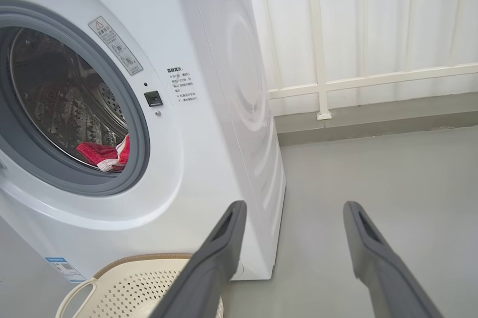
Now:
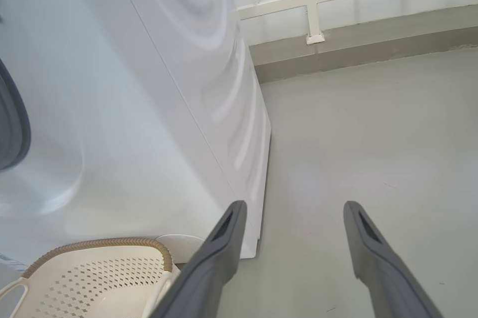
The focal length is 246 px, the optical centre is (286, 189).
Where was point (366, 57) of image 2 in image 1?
[365, 131]
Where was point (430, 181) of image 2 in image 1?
[411, 229]
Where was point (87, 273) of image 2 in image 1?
[137, 283]
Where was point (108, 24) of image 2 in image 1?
[220, 124]
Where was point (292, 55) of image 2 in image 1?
[305, 127]
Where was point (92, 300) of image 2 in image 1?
[134, 307]
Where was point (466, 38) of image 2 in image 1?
[445, 121]
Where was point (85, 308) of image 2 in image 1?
[128, 313]
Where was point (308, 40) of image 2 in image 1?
[318, 117]
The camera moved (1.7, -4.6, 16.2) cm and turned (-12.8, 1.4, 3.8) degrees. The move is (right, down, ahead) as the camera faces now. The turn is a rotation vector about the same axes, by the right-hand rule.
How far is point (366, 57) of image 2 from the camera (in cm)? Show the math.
Match in image 1: (365, 131)
Lens distortion: small
With the camera's turn undone = (365, 131) rotated by (12.8, -1.4, -3.8) degrees = (359, 64)
Parallax in x = 359 − 366 = -7 px, too small to triangulate
Depth by eye ≈ 95.3 cm
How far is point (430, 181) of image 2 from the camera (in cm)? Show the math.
Match in image 1: (411, 229)
Lens distortion: small
With the camera's turn undone = (411, 229) rotated by (12.8, -1.4, -3.8) degrees = (403, 166)
Parallax in x = 403 − 430 = -27 px
Pixels from centre = 403 − 286 = 117 px
Depth = (focal length × move right − pixels from centre × move ahead) ÷ parallax = (246 × 1.7 − 117 × 16.2) ÷ (-27) = (418.2 − 1895.4) ÷ (-27) = -1477.2 ÷ (-27) = 54.7 cm
